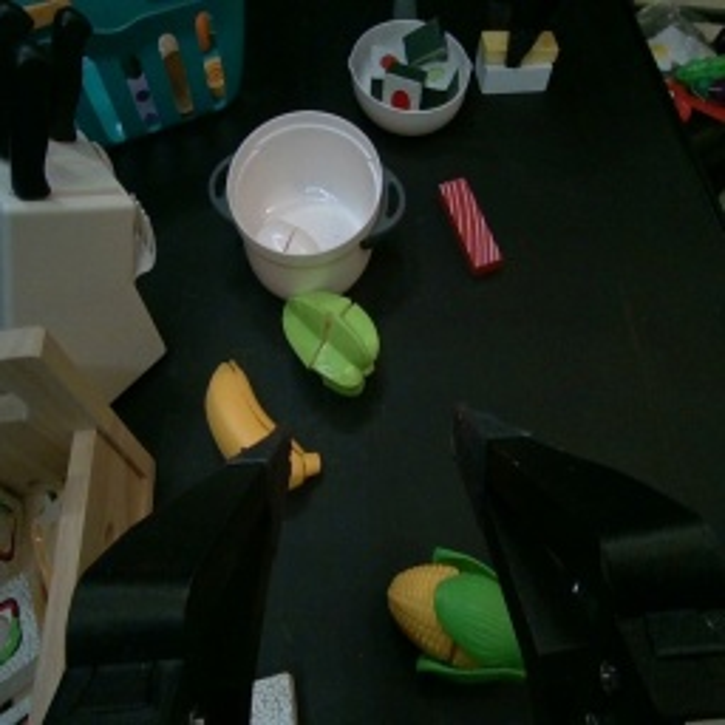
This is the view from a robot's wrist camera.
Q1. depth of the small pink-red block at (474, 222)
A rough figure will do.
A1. 38 centimeters

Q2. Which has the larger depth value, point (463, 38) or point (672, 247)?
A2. point (463, 38)

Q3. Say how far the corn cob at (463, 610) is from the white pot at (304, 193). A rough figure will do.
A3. 28 centimeters

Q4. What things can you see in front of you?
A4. I can see a pot with handles, a bowl of small pieces, a toy banana, toy corn, a green toy vegetable, a striped block, a knife block and a teal basket on a dark table.

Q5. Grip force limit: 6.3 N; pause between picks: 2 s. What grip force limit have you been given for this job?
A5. 6.3 N

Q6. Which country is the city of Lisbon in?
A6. Portugal

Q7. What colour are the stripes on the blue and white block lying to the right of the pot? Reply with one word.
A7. Red

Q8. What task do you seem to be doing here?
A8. I seem to be picking up or sorting toy food on a table, though nothing is in my grip yet.

